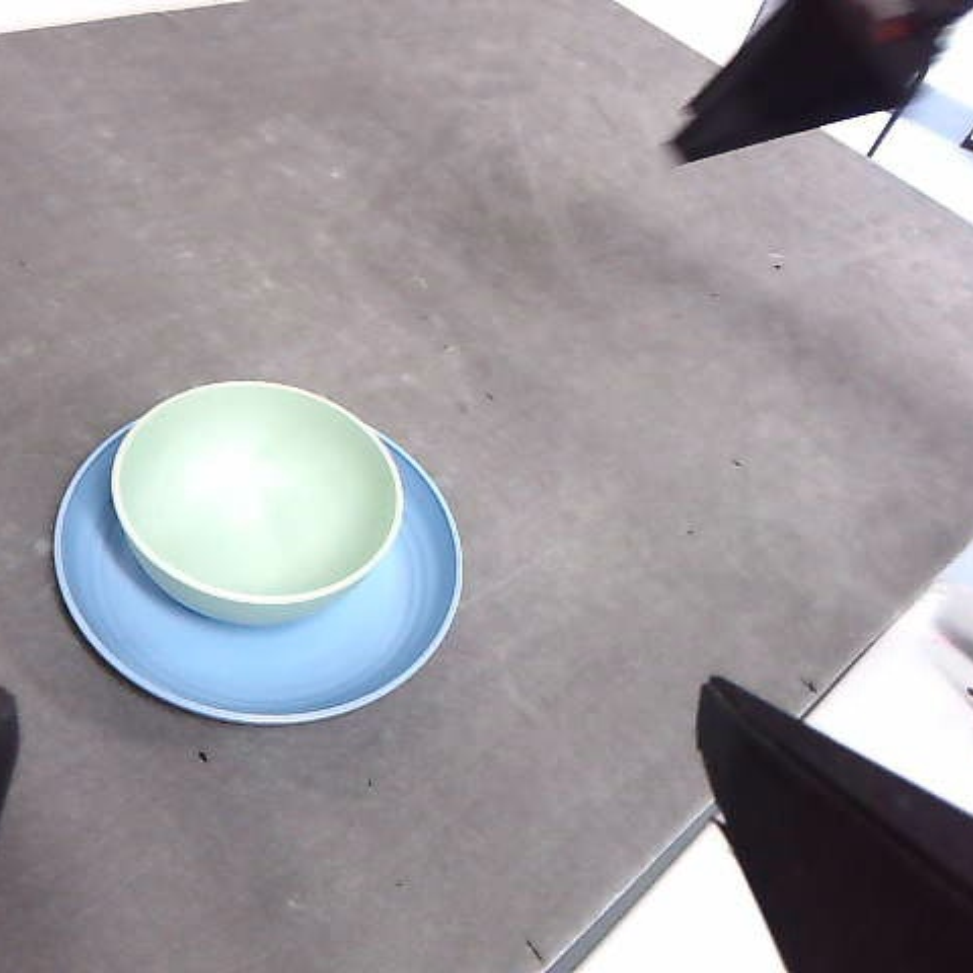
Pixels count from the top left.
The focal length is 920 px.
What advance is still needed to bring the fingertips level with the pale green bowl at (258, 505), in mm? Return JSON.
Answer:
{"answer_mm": 348}
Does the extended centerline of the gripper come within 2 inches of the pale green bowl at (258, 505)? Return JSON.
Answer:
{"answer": false}
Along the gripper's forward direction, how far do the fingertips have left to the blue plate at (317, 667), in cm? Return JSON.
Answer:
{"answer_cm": 27.3}
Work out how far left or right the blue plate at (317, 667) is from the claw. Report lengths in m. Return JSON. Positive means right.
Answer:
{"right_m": -0.022}
